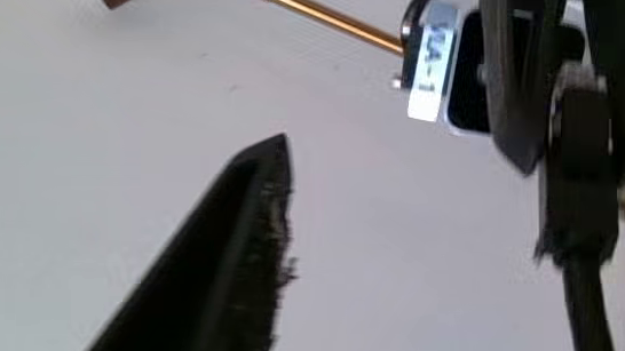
| deeper object, the surface at 24,217 vs the surface at 220,7 | the surface at 220,7 |
| distance camera to the surface at 528,85 | 14.3 cm |
| the surface at 420,265 camera range | 56.6 cm |
| point-to-point distance the surface at 220,7–the surface at 420,265 | 28.6 cm |
| the surface at 49,193 camera depth | 53.8 cm |
| sensor-to-surface at 615,134 distance | 13.7 cm |
| depth of the surface at 329,284 | 54.2 cm |
